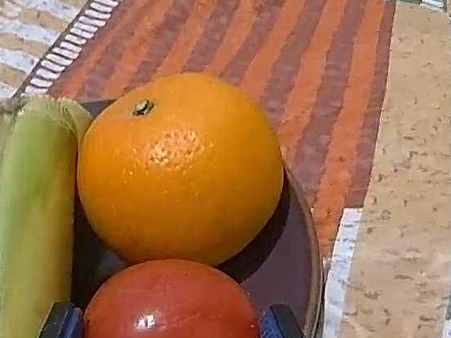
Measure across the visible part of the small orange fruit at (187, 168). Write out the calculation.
True size: about 6.2 cm
Opposite edges: (78, 165), (283, 171)
Size in pixels = sqrt((283 - 78)^2 + (171 - 165)^2) = 205 px
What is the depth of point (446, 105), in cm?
18.8
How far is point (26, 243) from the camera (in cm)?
13.3
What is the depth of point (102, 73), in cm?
25.9
